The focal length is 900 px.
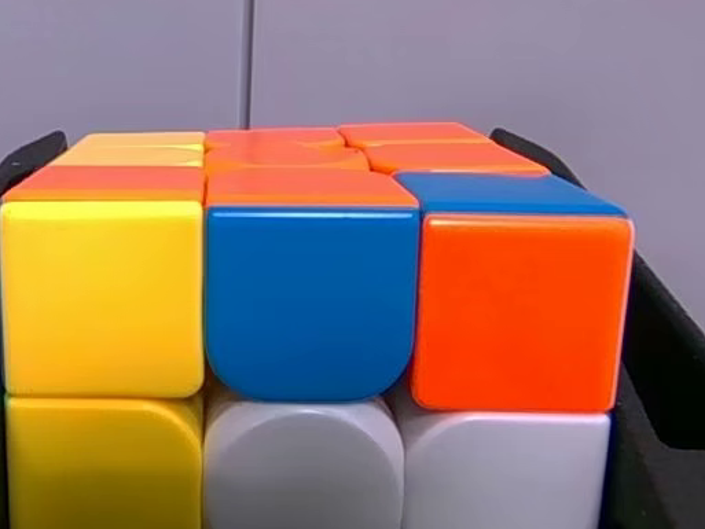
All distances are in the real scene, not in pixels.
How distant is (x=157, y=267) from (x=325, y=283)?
0.050 ft

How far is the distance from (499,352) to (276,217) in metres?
0.025

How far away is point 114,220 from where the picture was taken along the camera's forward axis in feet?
0.257

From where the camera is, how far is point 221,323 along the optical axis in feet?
0.273

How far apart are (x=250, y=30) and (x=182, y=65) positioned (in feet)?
0.109

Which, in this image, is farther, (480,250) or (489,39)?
(489,39)

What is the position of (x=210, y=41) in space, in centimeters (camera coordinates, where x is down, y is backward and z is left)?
(-7.6, -29.9, 4.9)

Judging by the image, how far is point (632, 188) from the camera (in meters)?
0.264

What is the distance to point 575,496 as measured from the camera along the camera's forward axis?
93 millimetres

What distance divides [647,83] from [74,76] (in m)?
0.204

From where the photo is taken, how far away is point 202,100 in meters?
0.313

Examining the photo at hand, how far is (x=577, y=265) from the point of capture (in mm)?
86

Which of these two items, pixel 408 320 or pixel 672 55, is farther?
pixel 672 55

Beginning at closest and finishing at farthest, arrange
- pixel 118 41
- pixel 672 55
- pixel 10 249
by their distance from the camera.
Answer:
pixel 10 249, pixel 672 55, pixel 118 41

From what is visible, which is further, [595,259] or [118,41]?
[118,41]

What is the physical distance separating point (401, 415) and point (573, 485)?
1.7 cm

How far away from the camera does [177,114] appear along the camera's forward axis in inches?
12.59

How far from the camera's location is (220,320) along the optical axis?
0.083 meters

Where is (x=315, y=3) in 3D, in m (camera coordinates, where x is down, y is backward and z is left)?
(-0.082, -0.277, 0.012)

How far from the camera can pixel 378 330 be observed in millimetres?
85

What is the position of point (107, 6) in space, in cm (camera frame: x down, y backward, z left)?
(-9.4, -31.1, 8.9)

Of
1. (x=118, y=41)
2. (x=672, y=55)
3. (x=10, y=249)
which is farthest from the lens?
(x=118, y=41)
